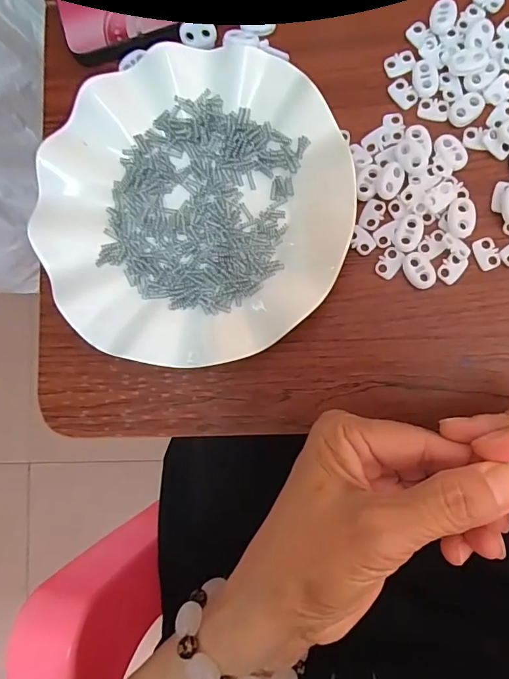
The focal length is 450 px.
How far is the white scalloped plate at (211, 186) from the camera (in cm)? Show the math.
Edges: (34, 207), (357, 207)
Physical span ~ 19.3 cm
Span in the image = 357 - 34 = 323 px
Depth = focal length * physical span / span in the image = 450 * 19.3 / 323 = 26.9 cm
